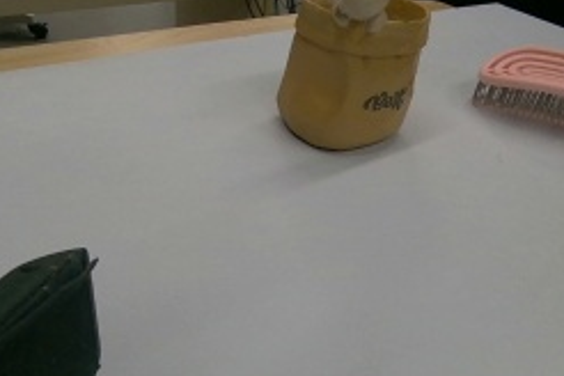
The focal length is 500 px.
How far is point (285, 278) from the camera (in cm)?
21.9
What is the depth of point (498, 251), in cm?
25.0
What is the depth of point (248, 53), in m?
0.419
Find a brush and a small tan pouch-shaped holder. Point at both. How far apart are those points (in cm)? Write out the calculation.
Brush: pixel (544, 83), depth ≈ 35.0 cm
Small tan pouch-shaped holder: pixel (345, 97), depth ≈ 28.1 cm
Difference in the image plane ≈ 15.3 cm
Depth difference = 35.0 - 28.1 = 6.9 cm
Total distance = √(difference in the image plane² + depth difference²) = √(15.3² + 6.9²) = 16.8 cm
